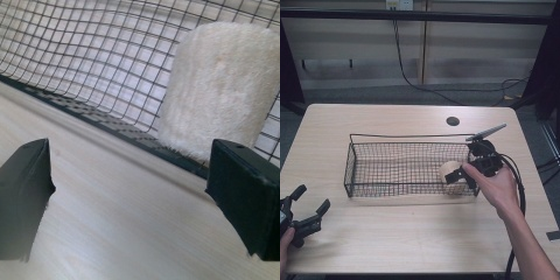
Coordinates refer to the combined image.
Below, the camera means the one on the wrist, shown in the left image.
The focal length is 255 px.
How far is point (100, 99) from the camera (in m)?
0.238
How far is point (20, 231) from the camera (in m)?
0.071
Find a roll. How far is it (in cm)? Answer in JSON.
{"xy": [221, 88], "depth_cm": 14.1}
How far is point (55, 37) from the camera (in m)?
0.269
